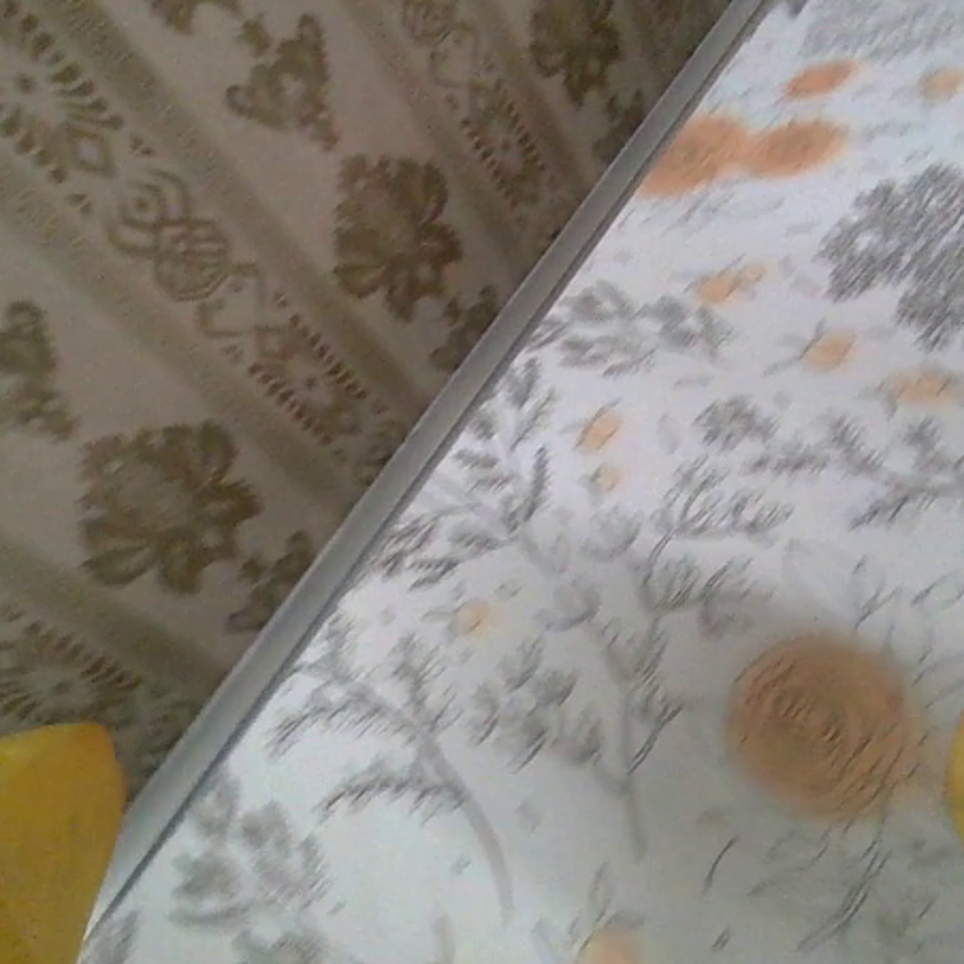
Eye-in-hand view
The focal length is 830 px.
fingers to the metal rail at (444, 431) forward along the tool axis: 0.202 m
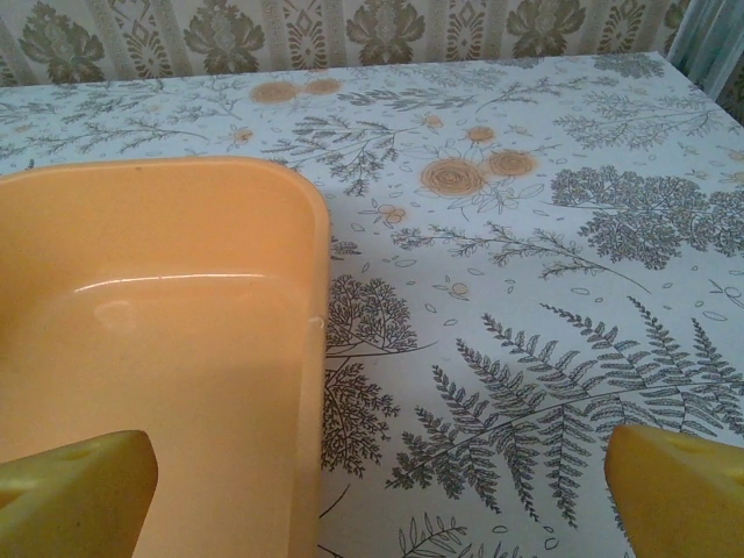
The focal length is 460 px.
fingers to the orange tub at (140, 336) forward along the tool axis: 0.108 m
